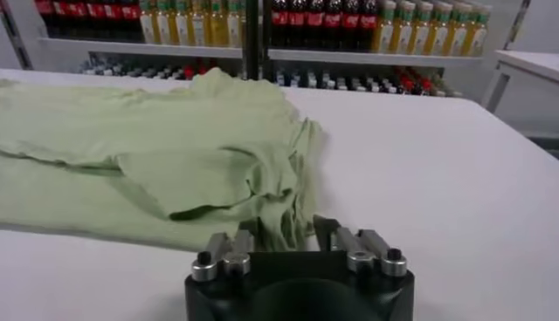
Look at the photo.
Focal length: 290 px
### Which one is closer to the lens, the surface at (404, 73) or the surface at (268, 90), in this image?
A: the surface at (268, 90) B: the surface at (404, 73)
A

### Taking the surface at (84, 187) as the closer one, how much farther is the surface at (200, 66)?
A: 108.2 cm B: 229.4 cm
A

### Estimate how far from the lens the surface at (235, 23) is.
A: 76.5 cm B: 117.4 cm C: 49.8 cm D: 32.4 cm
B

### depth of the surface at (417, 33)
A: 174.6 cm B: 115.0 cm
B

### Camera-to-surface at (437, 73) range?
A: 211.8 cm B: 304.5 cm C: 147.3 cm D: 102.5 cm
C

